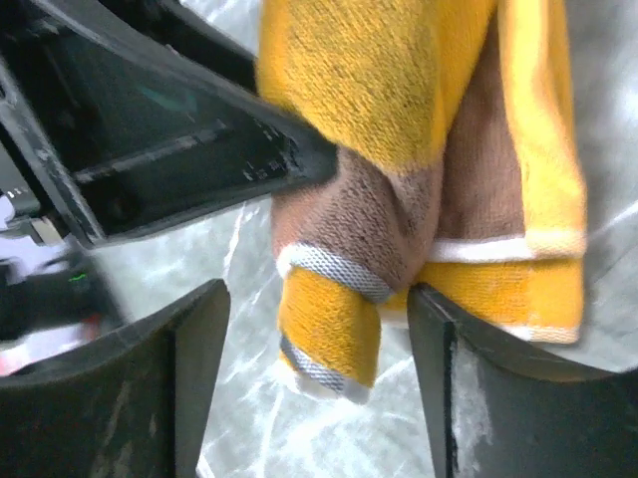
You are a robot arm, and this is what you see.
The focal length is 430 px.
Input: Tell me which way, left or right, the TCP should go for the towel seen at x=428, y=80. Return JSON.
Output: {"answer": "right"}
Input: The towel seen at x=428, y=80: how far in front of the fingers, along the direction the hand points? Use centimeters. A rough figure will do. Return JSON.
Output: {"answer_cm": 2}
